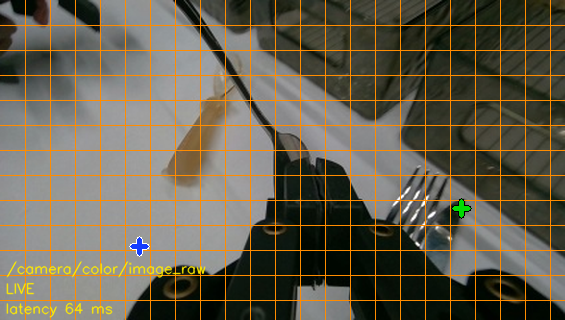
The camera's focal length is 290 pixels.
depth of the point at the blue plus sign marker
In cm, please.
Approximately 18 cm
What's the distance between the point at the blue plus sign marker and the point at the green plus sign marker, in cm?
Approximately 20 cm
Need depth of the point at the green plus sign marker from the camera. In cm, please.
Approximately 17 cm
